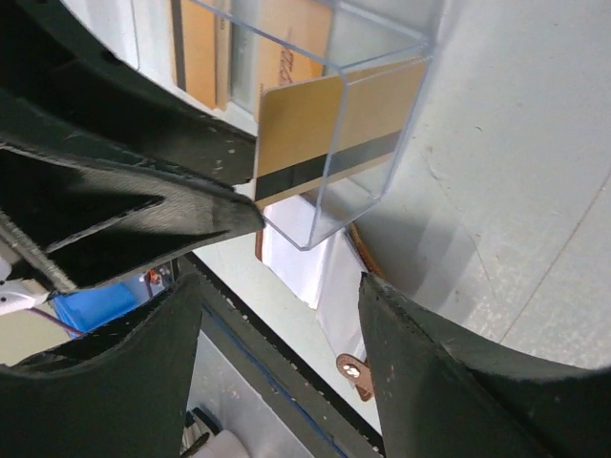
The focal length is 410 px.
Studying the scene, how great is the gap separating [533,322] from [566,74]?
0.12m

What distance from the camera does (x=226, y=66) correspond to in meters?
0.27

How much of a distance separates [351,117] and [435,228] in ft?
0.28

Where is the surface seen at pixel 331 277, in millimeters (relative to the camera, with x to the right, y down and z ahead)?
(17, 33, 282)

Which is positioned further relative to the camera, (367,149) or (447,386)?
(367,149)

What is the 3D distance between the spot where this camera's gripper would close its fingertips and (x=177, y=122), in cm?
7.5

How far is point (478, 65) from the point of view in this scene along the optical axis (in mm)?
173

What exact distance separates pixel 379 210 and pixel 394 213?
0.01 m

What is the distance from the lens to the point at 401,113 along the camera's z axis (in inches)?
7.67

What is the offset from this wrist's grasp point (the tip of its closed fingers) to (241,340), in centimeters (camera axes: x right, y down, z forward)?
(-6.6, 11.2, 32.6)

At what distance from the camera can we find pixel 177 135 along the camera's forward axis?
16.6cm

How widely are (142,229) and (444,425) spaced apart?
12.4 centimetres

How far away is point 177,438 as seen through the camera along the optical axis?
0.349ft

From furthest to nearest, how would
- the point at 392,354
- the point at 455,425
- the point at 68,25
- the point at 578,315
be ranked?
1. the point at 578,315
2. the point at 68,25
3. the point at 392,354
4. the point at 455,425

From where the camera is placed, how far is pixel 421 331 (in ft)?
0.30

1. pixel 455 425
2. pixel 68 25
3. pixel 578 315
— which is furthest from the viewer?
pixel 578 315

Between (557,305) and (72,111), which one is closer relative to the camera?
(72,111)

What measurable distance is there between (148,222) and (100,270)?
3.0cm

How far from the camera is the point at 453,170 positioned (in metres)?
0.20

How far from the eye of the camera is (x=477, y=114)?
7.18 inches

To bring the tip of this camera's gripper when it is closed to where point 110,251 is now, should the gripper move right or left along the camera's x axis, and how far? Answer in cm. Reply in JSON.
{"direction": "left", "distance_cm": 6.8}

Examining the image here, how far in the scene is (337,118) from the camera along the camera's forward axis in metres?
0.16

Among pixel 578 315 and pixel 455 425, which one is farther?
pixel 578 315

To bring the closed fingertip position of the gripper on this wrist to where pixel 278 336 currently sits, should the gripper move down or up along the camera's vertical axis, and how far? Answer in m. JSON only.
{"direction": "down", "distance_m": 0.090}

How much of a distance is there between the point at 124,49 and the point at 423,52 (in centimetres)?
32.1

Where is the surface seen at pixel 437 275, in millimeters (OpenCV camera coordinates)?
(74, 26, 235)

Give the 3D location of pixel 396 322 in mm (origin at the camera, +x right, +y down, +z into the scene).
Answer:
(21, 22, 98)
